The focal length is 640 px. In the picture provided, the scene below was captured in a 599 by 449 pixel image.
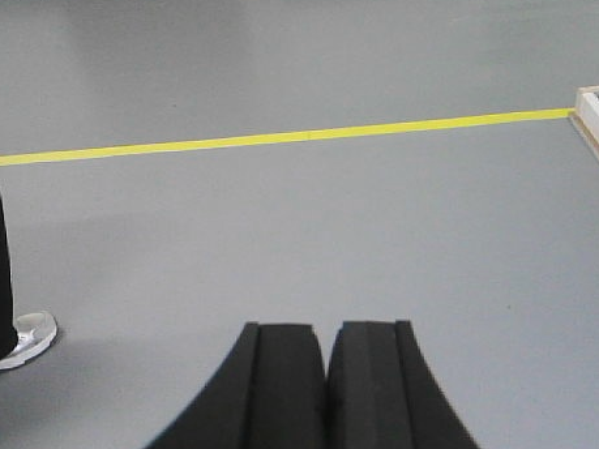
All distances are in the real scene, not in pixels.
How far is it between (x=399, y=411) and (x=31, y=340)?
1334 millimetres

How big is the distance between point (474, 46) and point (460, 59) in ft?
0.374

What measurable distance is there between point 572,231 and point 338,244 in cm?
52.6

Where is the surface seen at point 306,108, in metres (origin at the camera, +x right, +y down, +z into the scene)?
(0.021, -0.367, 2.041)

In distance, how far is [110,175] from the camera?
6.056ft

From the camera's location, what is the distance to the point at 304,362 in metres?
0.135

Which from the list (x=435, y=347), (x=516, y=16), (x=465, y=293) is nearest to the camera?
(x=435, y=347)

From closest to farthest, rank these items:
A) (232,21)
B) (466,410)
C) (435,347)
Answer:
(466,410) → (435,347) → (232,21)

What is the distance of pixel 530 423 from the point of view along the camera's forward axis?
1.077m

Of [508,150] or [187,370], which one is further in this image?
[508,150]

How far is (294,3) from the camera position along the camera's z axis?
2.797m

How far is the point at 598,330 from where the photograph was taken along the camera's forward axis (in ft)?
3.970

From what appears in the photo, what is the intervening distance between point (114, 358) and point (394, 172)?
0.831 meters

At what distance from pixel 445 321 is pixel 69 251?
908 mm

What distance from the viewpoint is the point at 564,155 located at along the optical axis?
1.668 meters

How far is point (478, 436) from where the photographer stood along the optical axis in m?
1.070

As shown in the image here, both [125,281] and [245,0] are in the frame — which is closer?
[125,281]

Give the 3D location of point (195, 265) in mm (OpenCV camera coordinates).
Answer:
(-238, 94, 1497)

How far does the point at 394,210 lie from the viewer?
1.567 meters

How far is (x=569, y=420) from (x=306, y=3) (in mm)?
2180

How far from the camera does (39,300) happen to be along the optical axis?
1466mm

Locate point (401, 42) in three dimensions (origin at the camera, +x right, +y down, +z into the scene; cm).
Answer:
(37.7, -67.5, 236.2)

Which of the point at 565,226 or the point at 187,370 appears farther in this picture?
the point at 565,226
